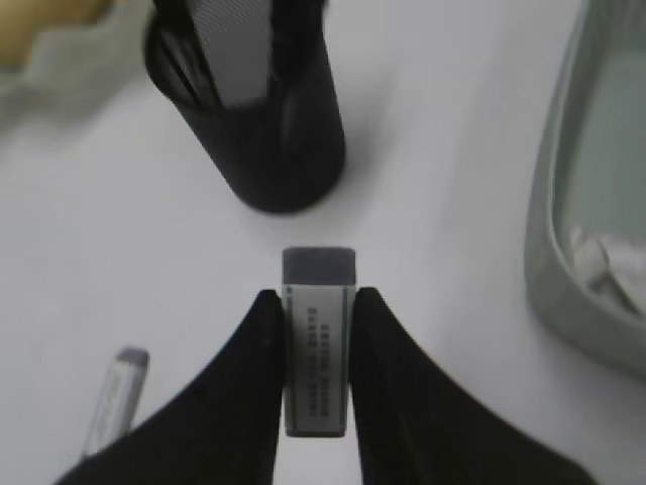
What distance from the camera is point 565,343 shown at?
0.248m

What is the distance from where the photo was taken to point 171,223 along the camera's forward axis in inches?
12.13

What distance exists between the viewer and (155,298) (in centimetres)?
28.9

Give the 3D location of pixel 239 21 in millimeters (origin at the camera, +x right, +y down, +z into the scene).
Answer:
(-42, -98, 242)

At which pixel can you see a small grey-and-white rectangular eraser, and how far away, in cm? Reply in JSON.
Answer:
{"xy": [318, 348], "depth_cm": 10.8}

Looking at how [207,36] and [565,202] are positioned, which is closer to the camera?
[207,36]

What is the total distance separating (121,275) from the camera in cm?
29.8

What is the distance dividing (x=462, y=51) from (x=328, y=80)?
0.137m

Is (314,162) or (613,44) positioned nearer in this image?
(314,162)

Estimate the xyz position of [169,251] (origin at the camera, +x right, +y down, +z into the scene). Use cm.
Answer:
(-9.5, 1.6, 30.0)

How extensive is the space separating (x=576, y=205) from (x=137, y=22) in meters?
0.333

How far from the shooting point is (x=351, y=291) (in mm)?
102

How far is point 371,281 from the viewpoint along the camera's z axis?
27.6cm

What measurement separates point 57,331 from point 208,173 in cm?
12.8

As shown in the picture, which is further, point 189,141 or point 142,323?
point 189,141

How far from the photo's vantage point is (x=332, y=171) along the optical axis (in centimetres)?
28.4

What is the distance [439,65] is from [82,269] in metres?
0.261

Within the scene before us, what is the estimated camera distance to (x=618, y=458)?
0.225 meters
